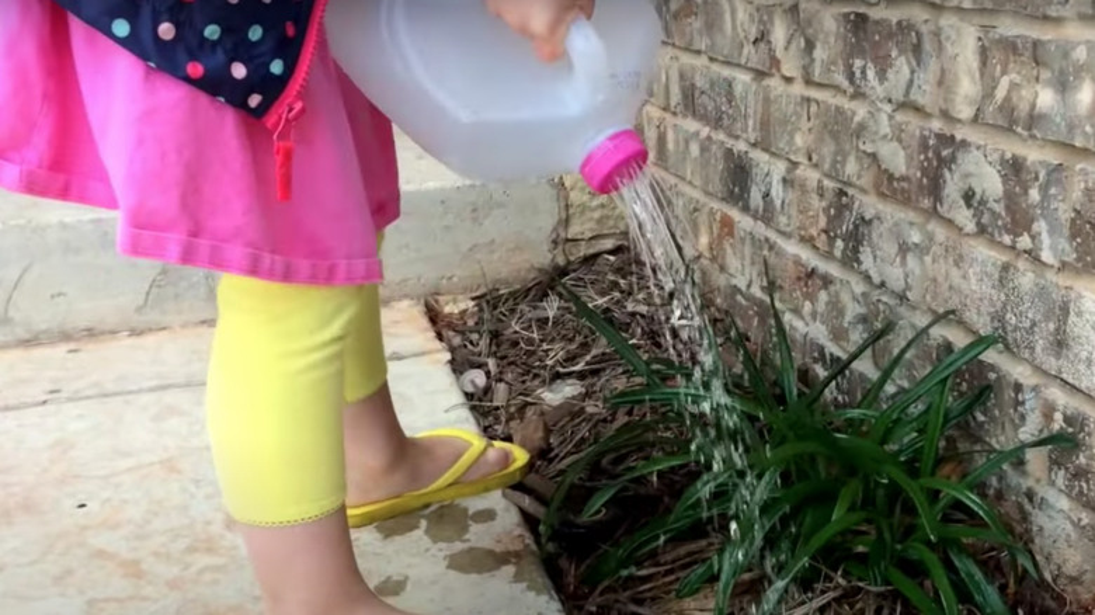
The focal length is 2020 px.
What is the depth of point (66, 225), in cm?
191.5
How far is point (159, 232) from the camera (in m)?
1.155
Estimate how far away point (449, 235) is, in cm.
199.2
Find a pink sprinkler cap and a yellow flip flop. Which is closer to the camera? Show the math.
Pink sprinkler cap: pixel (615, 162), depth ≈ 118.2 cm
Yellow flip flop: pixel (447, 480), depth ≈ 149.5 cm
Comparison: 118.2 < 149.5
Closer: pink sprinkler cap
